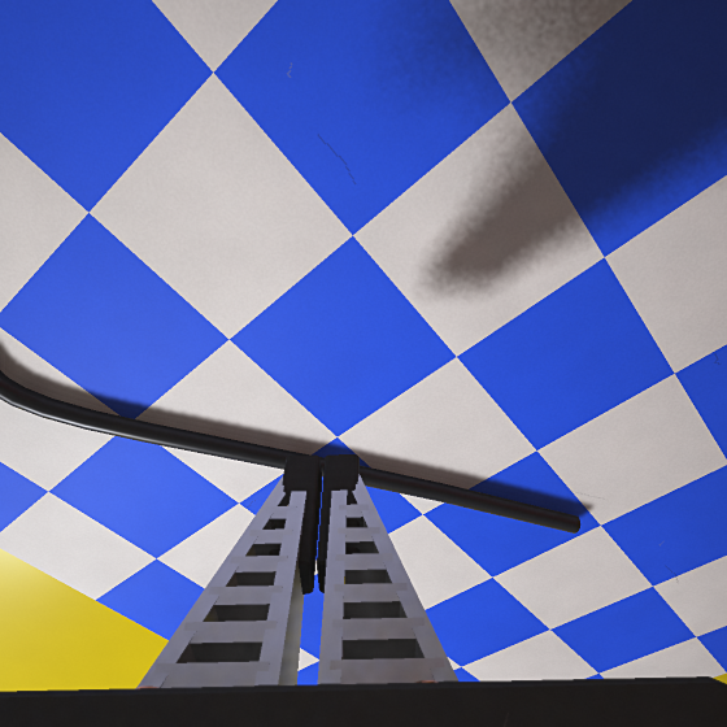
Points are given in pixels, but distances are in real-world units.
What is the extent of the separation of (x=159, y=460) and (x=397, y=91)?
0.135m

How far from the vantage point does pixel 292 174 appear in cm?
12.0

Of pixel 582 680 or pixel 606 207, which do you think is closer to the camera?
pixel 582 680

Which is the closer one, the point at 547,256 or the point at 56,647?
the point at 547,256

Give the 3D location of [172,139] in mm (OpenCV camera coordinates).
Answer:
(-45, -53, 116)

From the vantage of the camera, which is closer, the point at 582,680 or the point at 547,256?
the point at 582,680

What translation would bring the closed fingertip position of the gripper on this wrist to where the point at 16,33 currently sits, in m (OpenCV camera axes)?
(-0.065, -0.097, -0.013)

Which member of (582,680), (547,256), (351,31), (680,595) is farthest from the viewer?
(680,595)

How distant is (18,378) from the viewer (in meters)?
0.150

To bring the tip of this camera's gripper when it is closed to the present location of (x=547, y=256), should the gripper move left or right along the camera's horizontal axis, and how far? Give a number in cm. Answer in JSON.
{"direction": "right", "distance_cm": 5.9}

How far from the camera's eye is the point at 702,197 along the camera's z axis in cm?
12.3

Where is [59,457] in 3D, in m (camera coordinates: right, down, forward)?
(-0.104, 0.032, 0.166)

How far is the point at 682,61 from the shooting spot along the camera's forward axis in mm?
108

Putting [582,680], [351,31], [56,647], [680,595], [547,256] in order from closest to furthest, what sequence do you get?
[582,680] < [351,31] < [547,256] < [680,595] < [56,647]

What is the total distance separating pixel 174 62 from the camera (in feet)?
0.354

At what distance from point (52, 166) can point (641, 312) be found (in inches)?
6.29

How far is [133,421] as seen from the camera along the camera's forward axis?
0.155 metres

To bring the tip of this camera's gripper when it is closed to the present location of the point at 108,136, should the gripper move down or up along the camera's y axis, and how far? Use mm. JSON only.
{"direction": "up", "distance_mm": 79}

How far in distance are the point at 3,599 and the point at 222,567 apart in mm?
186

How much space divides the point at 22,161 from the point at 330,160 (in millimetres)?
75

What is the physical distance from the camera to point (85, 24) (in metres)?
0.104

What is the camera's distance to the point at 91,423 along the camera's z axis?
0.151 metres

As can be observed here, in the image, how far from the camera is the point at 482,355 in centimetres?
14.6

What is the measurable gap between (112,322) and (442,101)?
0.106 m

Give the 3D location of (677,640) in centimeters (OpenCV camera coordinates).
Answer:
(14.3, 12.6, 22.3)

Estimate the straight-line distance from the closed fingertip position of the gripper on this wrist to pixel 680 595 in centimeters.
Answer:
18.2

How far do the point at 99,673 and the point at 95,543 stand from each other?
9.8cm
